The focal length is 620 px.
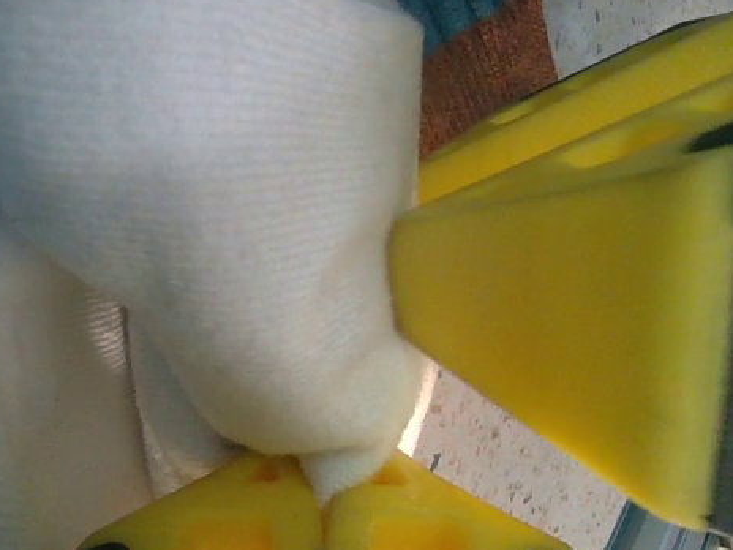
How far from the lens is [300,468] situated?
0.081 meters

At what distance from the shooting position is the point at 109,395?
86mm

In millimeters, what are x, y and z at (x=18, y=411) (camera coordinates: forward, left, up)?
(76, 45, -18)

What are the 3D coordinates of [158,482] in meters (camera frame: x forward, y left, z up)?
(0.091, 0.031, -0.031)

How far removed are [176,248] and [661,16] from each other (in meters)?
0.240

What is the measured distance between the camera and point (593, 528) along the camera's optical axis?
0.702ft

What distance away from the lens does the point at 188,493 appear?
0.073 metres

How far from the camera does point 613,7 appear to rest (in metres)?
0.209

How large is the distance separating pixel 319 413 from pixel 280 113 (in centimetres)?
3.5

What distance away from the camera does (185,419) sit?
8.5 cm

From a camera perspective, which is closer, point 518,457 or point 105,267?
point 105,267

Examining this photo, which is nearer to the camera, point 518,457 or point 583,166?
point 583,166

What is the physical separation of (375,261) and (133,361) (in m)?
0.038

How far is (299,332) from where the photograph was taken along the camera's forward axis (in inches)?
2.71

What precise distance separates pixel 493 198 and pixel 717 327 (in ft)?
0.079

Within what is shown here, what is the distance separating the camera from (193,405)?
0.276 feet

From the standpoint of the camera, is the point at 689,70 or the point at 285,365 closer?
the point at 285,365
